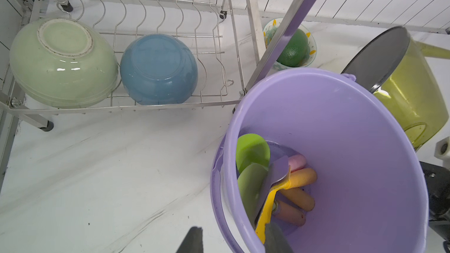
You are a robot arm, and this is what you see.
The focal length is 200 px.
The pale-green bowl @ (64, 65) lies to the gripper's left.
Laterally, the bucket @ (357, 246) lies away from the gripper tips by one hundred fifty-one millimetres right.
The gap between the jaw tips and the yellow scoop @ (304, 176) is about two hundred fifty-two millimetres.
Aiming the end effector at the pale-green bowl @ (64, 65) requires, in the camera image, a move up.
